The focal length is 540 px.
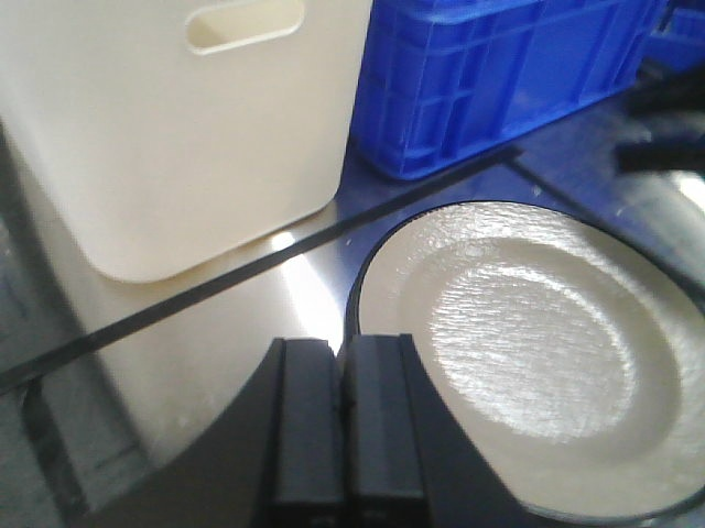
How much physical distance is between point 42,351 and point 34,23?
0.217m

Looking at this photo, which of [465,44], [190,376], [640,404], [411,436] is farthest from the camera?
[465,44]

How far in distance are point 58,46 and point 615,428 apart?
35.6 centimetres

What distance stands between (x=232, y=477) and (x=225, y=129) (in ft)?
0.979

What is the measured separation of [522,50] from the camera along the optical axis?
50.5cm

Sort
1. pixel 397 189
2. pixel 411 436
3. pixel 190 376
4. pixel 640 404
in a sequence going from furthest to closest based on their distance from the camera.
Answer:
1. pixel 397 189
2. pixel 190 376
3. pixel 640 404
4. pixel 411 436

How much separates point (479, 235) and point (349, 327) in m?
0.132

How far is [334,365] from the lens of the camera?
0.340ft

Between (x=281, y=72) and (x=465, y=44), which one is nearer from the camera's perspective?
(x=281, y=72)

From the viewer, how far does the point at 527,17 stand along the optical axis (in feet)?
1.558

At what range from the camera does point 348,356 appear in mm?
105

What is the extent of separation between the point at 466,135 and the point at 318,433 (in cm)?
49.6

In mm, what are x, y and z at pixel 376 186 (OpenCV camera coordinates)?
(36, -50, 516)

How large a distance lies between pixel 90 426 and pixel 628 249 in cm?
36.9

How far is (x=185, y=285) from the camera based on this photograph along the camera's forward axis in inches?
16.31

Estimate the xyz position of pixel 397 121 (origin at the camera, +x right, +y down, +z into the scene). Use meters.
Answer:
(0.053, -0.105, 0.487)

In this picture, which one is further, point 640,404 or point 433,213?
point 433,213

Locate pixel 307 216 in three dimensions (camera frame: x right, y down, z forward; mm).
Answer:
(-27, -20, 478)

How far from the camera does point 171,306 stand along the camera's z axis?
0.400 metres

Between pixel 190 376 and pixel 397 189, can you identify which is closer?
pixel 190 376

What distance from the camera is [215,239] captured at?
414mm

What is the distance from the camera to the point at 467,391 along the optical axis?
0.322 m

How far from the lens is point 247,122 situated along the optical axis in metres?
0.354
